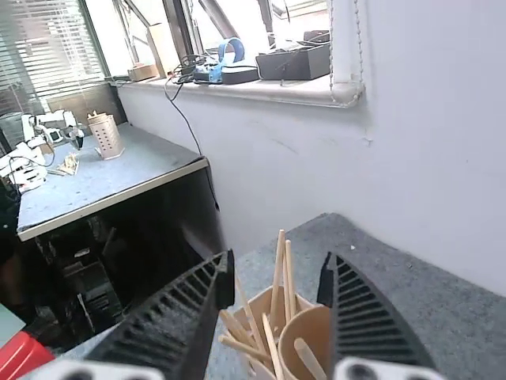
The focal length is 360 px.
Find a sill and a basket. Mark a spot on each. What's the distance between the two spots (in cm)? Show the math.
Sill: pixel (308, 93), depth ≈ 59.9 cm
Basket: pixel (103, 126), depth ≈ 150.5 cm
Gap in the image plane ≈ 75.0 cm
Depth gap = 150.5 - 59.9 = 90.6 cm
Straight-line distance = √(gap in the image plane² + depth gap²) = √(75.0² + 90.6²) = 117.6 cm
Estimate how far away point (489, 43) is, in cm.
36.5
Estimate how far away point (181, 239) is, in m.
1.686
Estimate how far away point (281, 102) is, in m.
0.708
